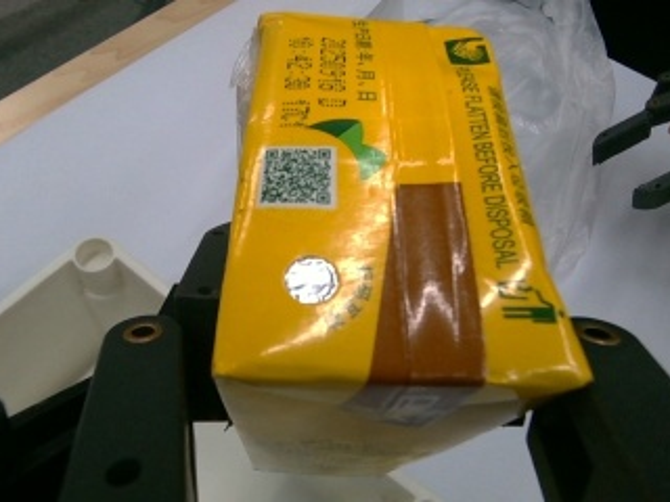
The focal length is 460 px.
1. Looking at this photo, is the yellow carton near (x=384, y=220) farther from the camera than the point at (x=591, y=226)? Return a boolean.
False
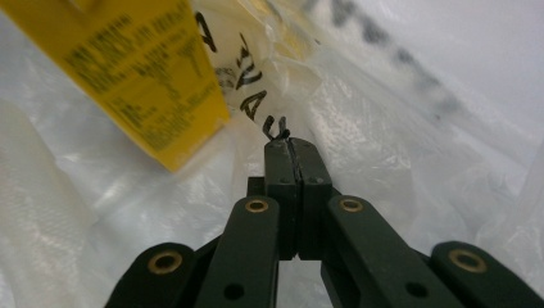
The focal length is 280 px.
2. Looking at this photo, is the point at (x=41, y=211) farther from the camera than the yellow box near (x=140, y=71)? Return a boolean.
True
